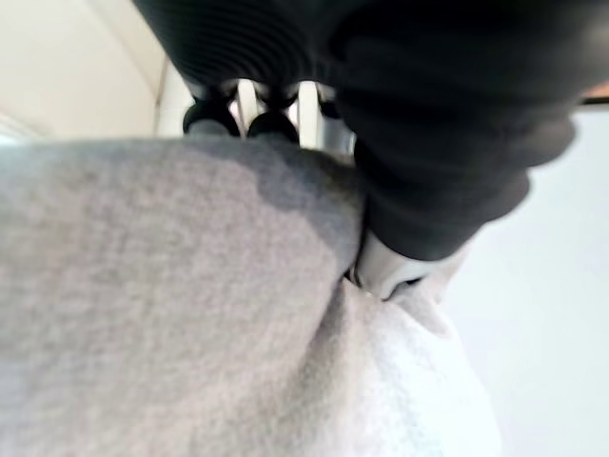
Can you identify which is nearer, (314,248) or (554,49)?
(554,49)

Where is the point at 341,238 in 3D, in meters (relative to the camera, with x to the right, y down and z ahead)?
(0.008, 0.001, 0.079)

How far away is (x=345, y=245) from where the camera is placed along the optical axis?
3.14 inches

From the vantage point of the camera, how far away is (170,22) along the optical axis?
2.44 inches

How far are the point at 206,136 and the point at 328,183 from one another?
32 millimetres

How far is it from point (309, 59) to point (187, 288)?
0.060m

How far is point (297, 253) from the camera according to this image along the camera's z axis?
7.5cm

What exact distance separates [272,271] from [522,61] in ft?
0.201

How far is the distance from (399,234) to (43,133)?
385 millimetres

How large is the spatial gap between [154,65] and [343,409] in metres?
0.584

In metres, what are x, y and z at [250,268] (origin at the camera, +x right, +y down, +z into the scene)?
(-0.015, 0.008, 0.070)

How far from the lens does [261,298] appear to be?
0.072 metres

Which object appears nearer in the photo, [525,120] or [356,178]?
[525,120]

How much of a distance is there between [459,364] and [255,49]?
0.354 feet

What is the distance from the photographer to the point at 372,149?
6.1 cm

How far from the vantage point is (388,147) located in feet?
0.187

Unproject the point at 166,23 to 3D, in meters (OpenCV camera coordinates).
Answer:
(-0.032, -0.046, 0.062)

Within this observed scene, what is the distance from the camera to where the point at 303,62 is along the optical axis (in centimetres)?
7.0

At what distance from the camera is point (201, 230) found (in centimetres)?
6.4

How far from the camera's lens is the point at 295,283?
76mm
